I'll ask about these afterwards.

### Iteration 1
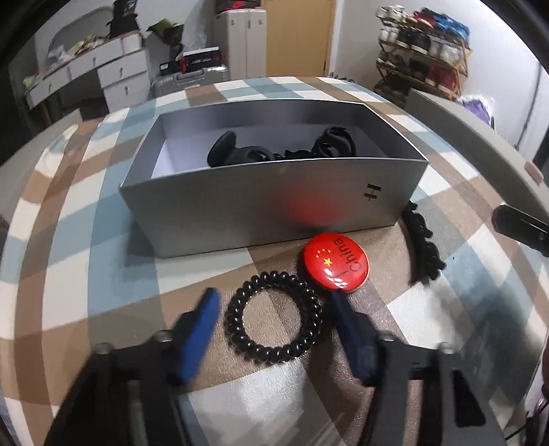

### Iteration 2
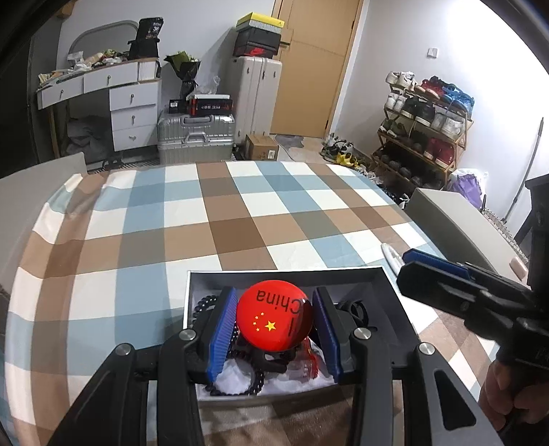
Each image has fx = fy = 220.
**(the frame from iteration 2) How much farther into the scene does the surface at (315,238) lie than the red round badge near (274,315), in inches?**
8.3

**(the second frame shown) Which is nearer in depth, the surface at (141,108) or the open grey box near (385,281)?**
open grey box near (385,281)

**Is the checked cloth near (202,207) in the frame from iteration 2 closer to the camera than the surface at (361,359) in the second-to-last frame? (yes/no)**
No.

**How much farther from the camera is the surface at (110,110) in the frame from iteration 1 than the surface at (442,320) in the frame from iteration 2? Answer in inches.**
33.7

